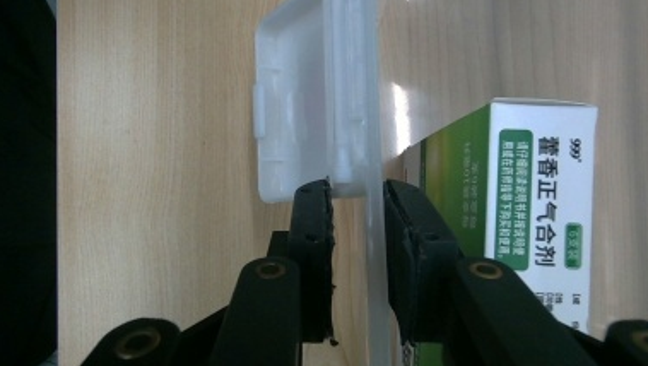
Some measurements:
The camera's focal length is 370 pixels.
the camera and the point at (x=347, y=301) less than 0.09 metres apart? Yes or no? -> No.
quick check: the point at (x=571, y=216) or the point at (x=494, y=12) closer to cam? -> The point at (x=571, y=216).
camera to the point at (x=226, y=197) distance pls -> 0.188 metres.
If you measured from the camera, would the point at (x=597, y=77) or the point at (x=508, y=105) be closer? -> The point at (x=508, y=105).
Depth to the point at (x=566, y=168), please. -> 0.096 metres.
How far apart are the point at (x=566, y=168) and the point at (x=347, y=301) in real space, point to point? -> 0.121 metres.
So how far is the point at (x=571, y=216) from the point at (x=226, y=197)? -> 0.146 metres.
